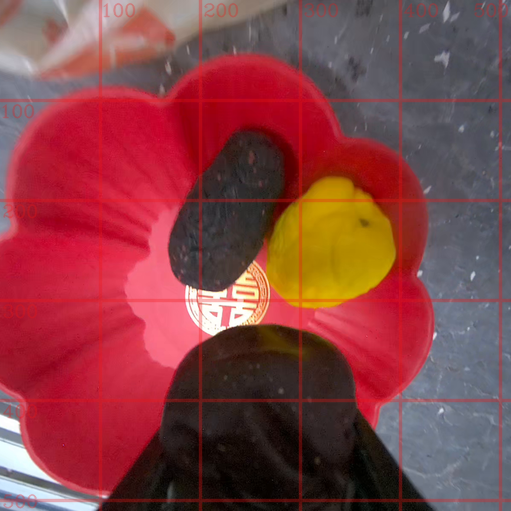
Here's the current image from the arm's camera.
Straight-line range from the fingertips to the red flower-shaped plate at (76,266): 14.1 cm.
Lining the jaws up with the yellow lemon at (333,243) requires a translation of 3.2 cm to the right and 3.1 cm up.
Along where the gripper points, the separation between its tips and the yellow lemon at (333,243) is 6.2 cm.
